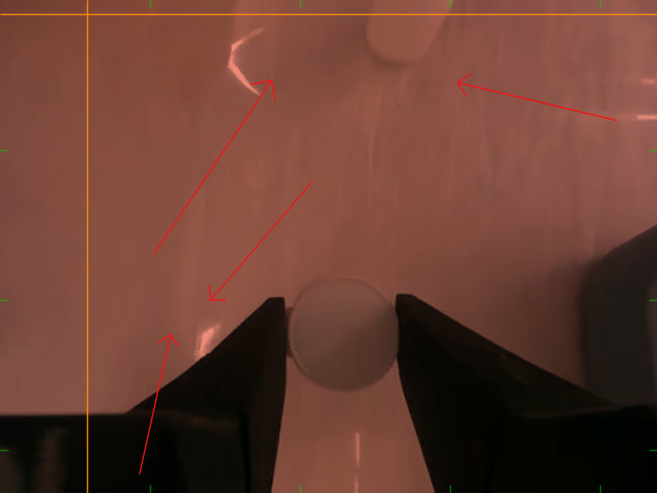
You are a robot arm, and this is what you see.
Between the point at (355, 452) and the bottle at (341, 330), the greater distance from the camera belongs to the point at (355, 452).
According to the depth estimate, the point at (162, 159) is 0.197 m from the camera.
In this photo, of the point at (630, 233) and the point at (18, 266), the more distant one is the point at (630, 233).
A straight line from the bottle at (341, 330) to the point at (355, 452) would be 0.105 m long.
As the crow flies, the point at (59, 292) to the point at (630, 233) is 0.261 m.
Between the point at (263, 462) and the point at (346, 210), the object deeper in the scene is the point at (346, 210).
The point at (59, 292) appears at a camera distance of 0.179 m.
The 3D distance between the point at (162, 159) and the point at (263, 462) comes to 0.158 m.
